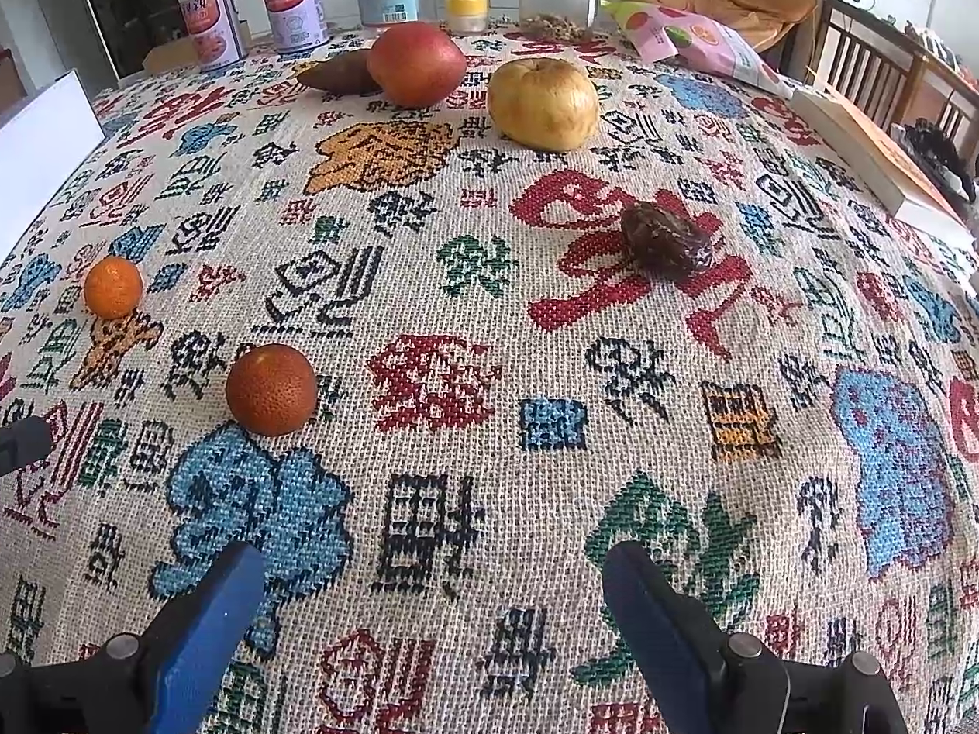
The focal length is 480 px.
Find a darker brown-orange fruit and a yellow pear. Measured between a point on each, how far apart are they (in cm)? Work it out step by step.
Darker brown-orange fruit: pixel (270, 390), depth ≈ 14.7 cm
Yellow pear: pixel (543, 103), depth ≈ 21.4 cm
Difference across the image ≈ 19.8 cm
Depth difference = 21.4 − 14.7 = 6.7 cm
Distance = √(difference across the image² + depth difference²) = √(19.8² + 6.7²) = 20.9 cm
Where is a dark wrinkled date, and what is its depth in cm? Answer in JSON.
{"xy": [663, 237], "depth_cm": 17.1}
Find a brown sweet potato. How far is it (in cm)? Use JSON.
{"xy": [338, 74], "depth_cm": 30.0}
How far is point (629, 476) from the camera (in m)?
0.15
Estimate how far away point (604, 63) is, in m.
0.34
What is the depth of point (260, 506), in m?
0.15
